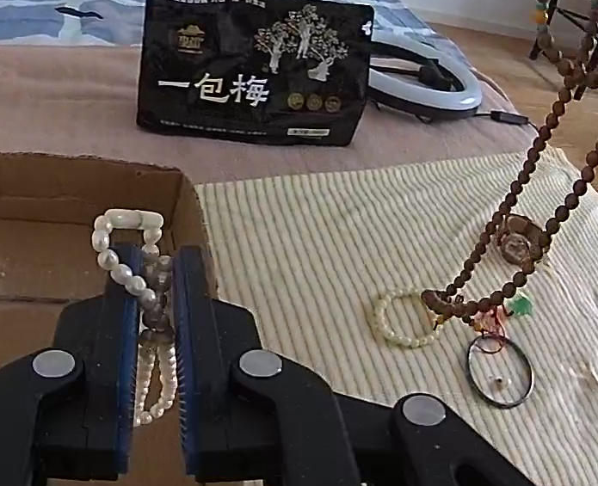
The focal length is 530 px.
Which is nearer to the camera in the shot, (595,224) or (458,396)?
(458,396)

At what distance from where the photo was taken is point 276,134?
539 mm

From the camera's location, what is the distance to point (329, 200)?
50.0 cm

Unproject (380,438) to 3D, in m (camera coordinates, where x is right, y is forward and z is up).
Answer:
(0.014, 0.079, -0.031)

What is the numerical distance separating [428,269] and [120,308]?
1.309 feet

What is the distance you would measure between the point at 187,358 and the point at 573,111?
6.654 feet

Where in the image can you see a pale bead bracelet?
(397, 317)

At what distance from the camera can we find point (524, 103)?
1.68 meters

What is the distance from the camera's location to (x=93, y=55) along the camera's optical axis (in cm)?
57.4

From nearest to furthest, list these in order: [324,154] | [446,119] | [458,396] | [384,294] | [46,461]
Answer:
[46,461] → [458,396] → [384,294] → [324,154] → [446,119]

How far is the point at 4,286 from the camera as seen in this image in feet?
1.05

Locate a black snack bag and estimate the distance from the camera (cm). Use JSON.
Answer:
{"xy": [254, 74], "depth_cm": 50.4}

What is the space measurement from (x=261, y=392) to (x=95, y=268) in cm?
30.9

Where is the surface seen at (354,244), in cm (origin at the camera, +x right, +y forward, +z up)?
(4.9, 46.7, -0.2)

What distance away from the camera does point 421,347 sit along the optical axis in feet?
1.33

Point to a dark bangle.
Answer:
(501, 370)

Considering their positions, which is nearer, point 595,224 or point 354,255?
point 354,255

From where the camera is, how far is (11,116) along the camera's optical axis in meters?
0.46

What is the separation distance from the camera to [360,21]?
0.51 metres

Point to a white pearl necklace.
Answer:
[130, 236]

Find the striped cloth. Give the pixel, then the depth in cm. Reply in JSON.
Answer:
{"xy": [322, 218], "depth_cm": 47.9}

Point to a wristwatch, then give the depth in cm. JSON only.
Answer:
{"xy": [516, 245], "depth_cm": 50.3}

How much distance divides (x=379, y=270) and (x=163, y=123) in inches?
10.00
